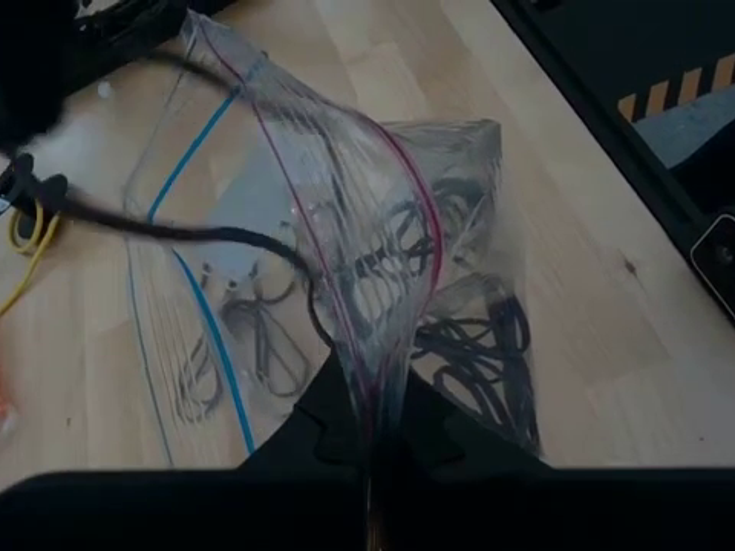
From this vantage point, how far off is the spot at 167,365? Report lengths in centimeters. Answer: 32.6
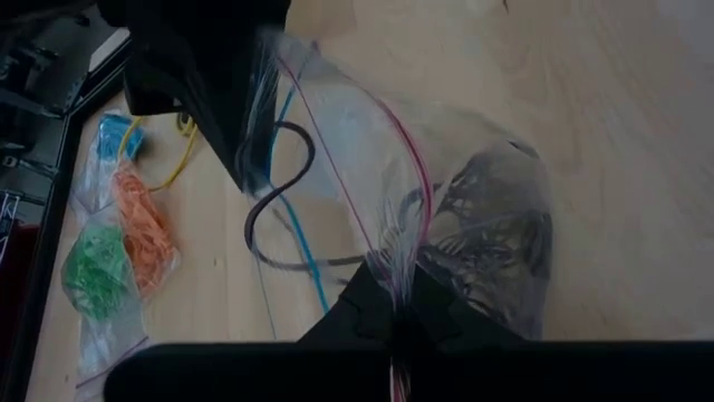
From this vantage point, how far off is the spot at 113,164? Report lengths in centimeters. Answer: 44.8
